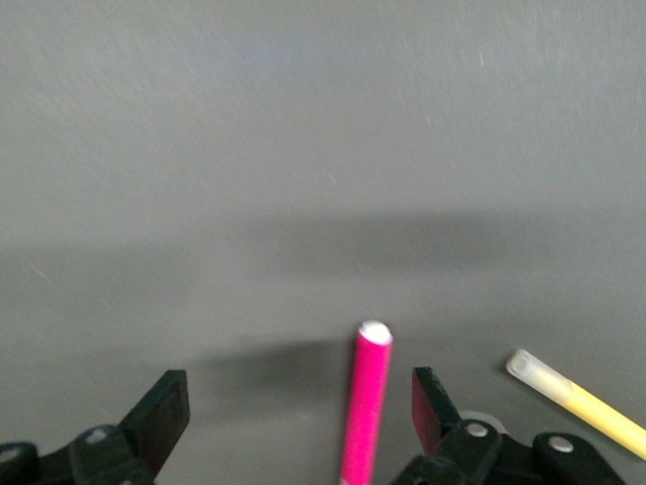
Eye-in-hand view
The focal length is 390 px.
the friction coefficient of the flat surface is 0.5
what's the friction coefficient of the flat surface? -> the flat surface's friction coefficient is 0.5.
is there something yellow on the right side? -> yes, there is
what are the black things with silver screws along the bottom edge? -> they look like the fingers of a gripper.
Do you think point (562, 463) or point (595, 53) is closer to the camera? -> Point (562, 463).
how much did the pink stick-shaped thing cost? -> can't tell from the photo
